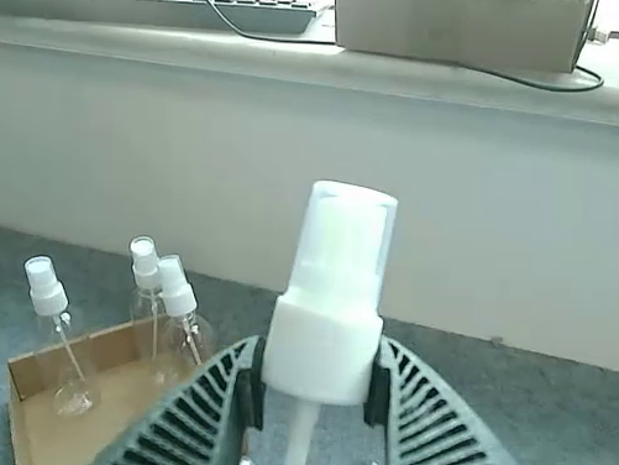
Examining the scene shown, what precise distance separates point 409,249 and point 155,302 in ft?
0.780

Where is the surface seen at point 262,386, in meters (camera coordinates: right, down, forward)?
(-0.010, 0.033, 0.118)

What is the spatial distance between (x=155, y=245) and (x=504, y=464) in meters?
0.609

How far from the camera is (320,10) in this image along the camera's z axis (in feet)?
1.562

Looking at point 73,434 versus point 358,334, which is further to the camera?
point 73,434

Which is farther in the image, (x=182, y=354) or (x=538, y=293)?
(x=538, y=293)

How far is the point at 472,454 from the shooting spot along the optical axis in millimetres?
88

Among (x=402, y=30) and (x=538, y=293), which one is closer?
(x=402, y=30)

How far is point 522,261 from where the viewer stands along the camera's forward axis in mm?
494

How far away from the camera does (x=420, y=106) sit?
46.0cm

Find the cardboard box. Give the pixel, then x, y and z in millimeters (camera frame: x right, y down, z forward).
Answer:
[35, 438], at (-216, 162, 443)

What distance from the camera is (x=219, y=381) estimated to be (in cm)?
11.2

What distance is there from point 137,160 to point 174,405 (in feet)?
1.759

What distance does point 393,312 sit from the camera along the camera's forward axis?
1.888ft

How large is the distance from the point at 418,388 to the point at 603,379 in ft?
1.555

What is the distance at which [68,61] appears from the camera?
1.876ft

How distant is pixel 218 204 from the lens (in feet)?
1.938

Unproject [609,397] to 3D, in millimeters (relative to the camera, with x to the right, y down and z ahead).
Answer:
(264, 145, 479)
